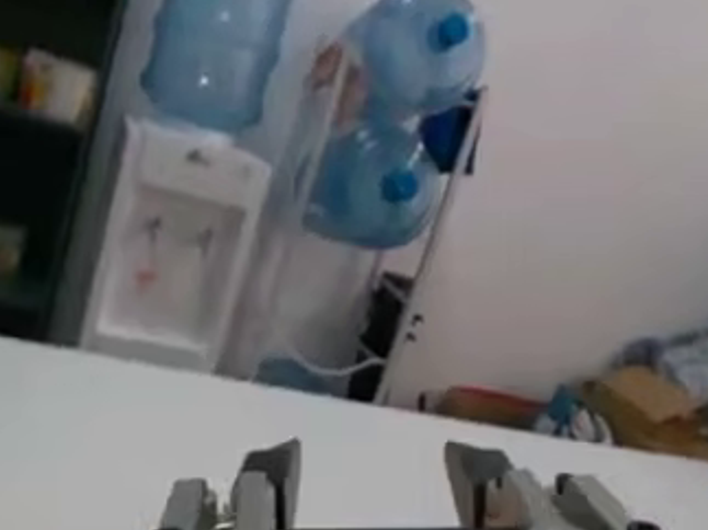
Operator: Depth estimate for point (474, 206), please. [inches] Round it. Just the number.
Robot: 84
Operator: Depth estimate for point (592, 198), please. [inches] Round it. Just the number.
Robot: 88
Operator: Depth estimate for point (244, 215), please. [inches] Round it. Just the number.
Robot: 60
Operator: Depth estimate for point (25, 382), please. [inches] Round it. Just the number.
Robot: 19
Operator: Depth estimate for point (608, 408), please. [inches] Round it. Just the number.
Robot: 89
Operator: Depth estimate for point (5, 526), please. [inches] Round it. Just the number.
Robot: 13
